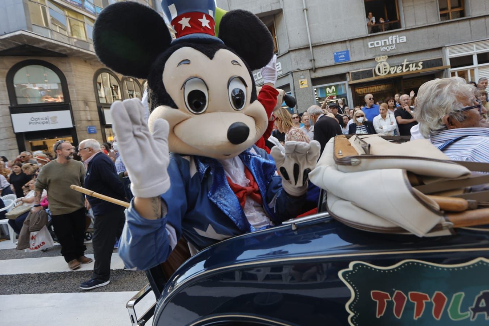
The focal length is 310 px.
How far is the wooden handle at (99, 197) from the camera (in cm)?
183.9
